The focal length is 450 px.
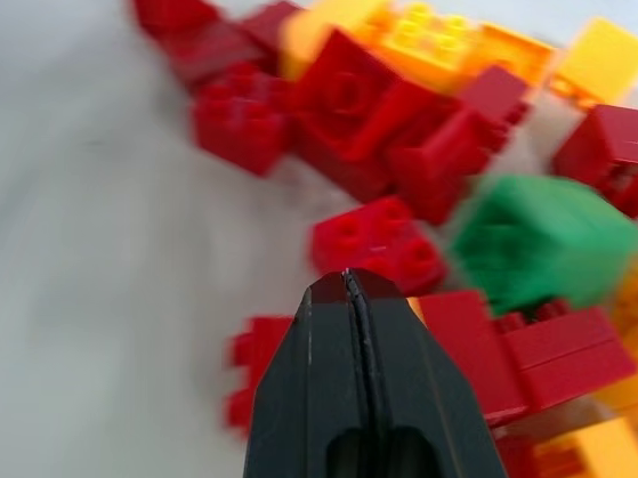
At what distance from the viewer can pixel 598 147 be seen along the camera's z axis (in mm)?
155

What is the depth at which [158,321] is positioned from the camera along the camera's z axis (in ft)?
0.419

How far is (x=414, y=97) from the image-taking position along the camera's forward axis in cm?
14.3

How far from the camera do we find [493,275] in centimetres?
12.8

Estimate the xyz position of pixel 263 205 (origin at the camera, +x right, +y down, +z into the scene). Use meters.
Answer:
(-0.019, -0.011, 0.156)

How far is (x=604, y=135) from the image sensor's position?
0.503 feet

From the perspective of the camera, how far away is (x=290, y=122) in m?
0.154

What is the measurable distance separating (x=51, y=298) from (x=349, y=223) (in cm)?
8.8

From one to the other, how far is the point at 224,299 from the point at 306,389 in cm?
7.5

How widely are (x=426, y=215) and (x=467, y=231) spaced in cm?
1.8

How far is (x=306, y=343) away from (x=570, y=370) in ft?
0.233

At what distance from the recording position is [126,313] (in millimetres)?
128

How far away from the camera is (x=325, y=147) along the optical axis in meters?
0.152

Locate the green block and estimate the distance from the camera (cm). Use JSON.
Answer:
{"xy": [543, 243], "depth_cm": 11.4}

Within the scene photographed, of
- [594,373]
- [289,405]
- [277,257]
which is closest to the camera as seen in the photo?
[289,405]

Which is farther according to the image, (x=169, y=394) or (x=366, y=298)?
(x=169, y=394)

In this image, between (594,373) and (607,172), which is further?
(607,172)

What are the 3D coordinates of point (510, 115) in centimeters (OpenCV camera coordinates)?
(6.5, -4.2, 15.1)
